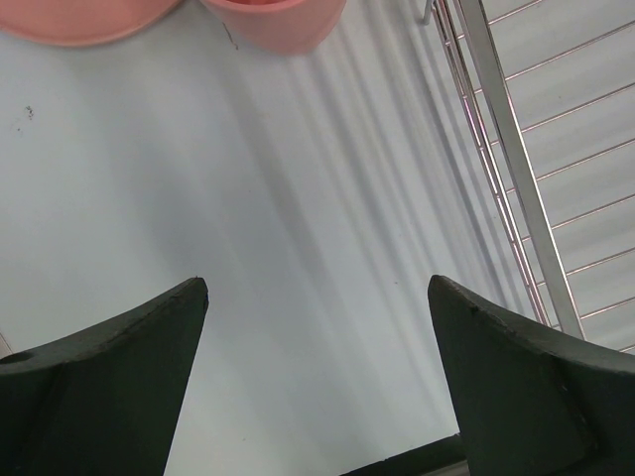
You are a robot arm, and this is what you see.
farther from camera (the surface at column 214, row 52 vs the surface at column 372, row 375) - the surface at column 372, row 375
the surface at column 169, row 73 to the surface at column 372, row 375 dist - 24.2 centimetres
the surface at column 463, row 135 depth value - 24.0 centimetres
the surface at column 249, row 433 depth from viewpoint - 29.0 centimetres
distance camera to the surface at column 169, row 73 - 24.0 centimetres
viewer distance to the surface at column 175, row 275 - 26.6 centimetres
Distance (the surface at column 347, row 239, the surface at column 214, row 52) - 14.3 centimetres
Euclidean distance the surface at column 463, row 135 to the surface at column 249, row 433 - 25.9 centimetres
